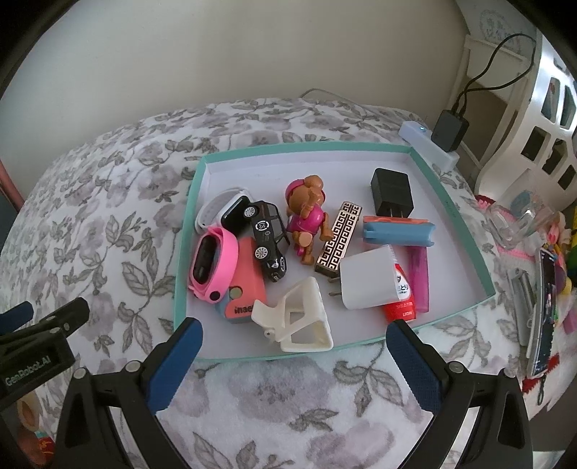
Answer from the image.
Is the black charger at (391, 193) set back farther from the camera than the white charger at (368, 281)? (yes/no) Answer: Yes.
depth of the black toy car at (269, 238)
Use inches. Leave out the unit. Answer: 6.8
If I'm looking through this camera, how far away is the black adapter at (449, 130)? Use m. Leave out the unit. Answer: 0.240
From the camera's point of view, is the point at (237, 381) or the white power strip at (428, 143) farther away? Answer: white power strip at (428, 143)
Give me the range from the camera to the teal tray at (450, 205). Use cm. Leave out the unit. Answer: 21.2
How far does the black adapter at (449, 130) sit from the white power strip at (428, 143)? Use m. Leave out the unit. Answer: 0.049
